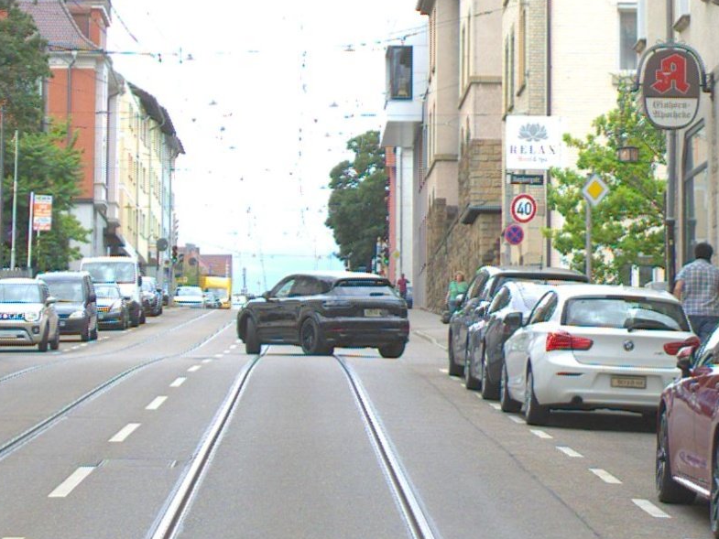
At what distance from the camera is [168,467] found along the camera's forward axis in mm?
23497

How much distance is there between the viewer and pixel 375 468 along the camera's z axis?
23.6 metres

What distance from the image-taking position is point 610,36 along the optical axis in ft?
260

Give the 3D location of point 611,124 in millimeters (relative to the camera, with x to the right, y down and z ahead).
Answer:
(6331, -3611, 79063)

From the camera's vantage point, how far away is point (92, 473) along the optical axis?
22.4 metres

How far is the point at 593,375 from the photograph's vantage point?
30429 mm

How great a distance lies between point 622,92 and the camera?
3115 inches

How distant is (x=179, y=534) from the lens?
57.9 ft

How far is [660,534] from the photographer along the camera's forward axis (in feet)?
60.3

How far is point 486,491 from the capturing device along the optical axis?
21.0m

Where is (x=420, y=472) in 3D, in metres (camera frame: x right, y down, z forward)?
(0.46, 1.50, 23.28)

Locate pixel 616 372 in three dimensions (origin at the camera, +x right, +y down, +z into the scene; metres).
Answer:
(2.49, 0.99, 30.40)
